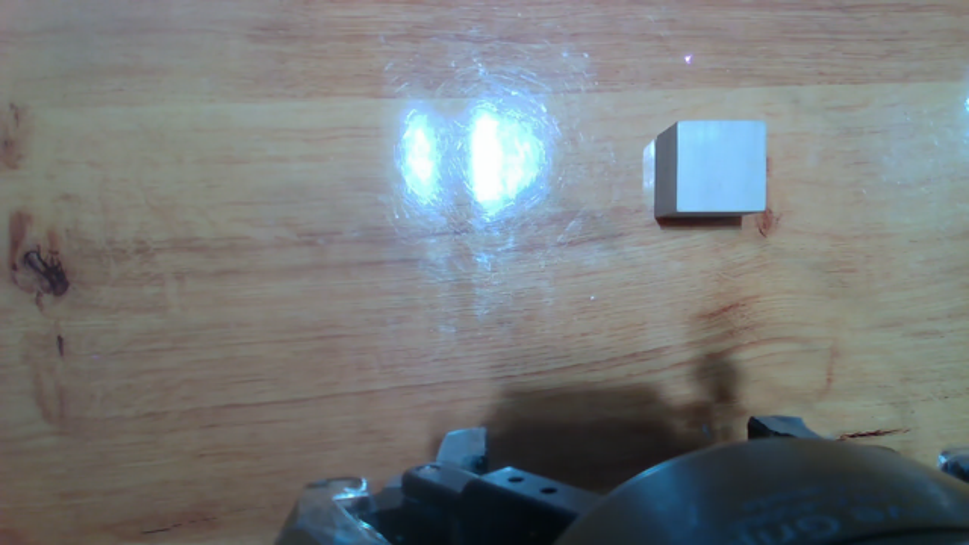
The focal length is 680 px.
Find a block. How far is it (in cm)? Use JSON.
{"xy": [712, 152], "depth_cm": 37.6}
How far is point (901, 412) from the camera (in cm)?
42.8
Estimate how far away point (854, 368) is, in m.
0.43
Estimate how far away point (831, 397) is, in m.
0.43
